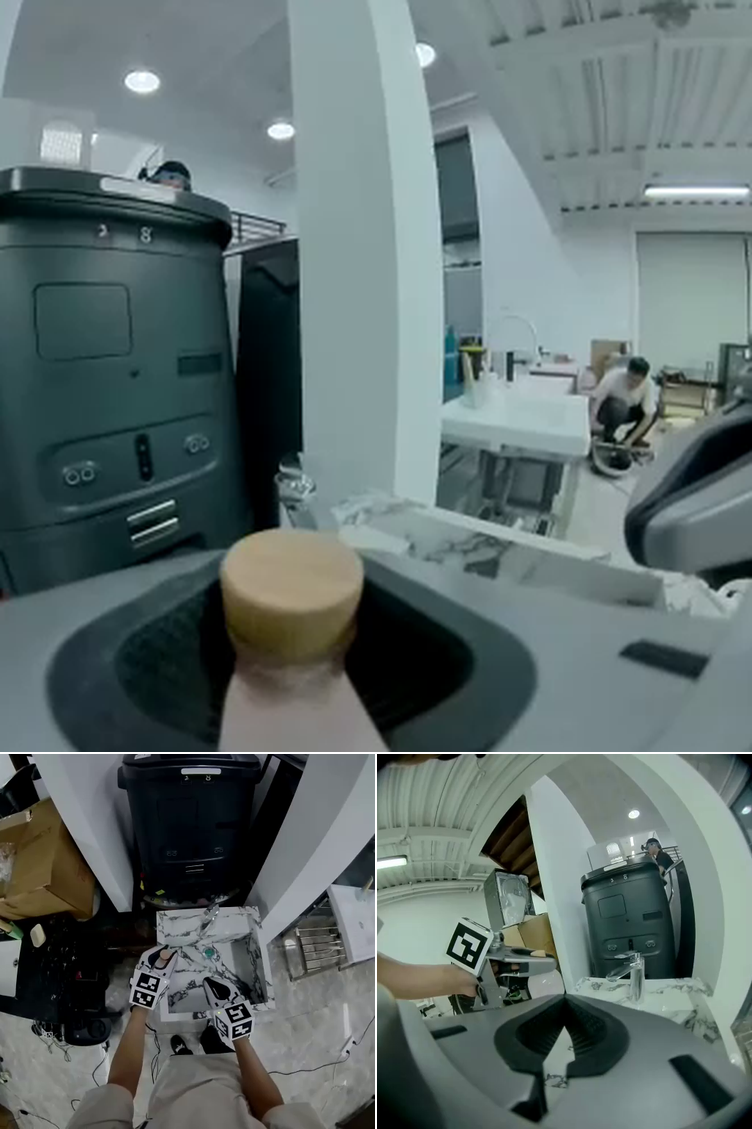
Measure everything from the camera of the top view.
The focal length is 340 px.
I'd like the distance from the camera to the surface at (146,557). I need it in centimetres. 48.7 centimetres
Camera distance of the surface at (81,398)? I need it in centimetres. 39.5 centimetres
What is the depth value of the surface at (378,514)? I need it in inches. 19.8 inches
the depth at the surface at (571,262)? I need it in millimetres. 5441 millimetres
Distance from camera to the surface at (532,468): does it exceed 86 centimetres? Yep
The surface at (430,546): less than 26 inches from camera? Yep
